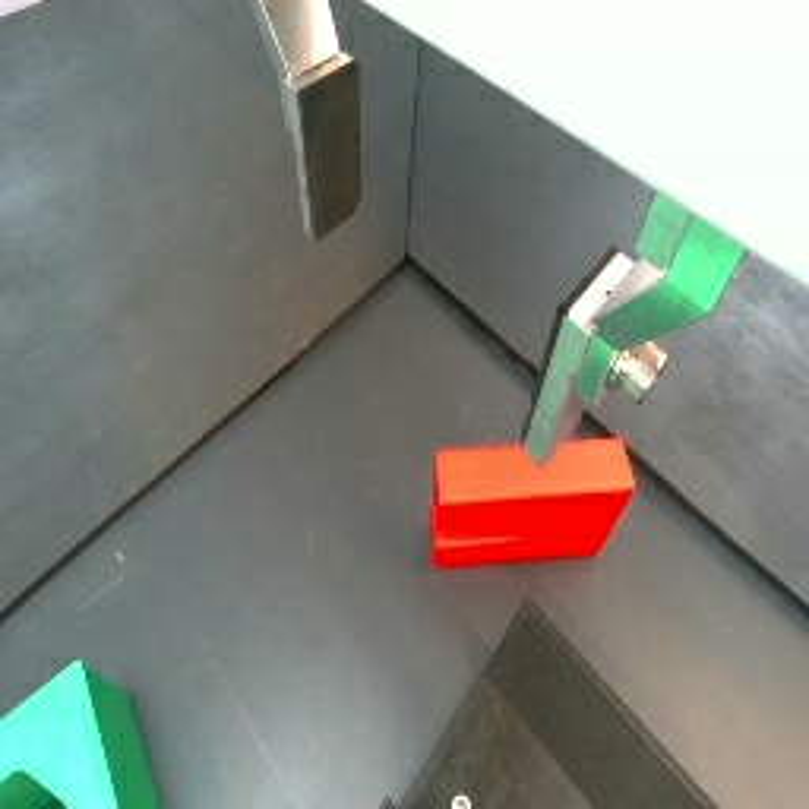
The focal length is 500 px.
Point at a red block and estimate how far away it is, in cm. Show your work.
Position in the image: (491, 504)
Edges: (432, 509), (631, 495)
Apparent size = √((631 − 432)² + (509 − 495)²) = 199 px
True size ≈ 10.2 cm
Distance = focal length × true size / apparent size = 500 × 10.2 / 199 = 25.6 cm
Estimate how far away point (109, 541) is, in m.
0.304
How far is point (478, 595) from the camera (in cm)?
28.9
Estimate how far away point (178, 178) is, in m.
0.315
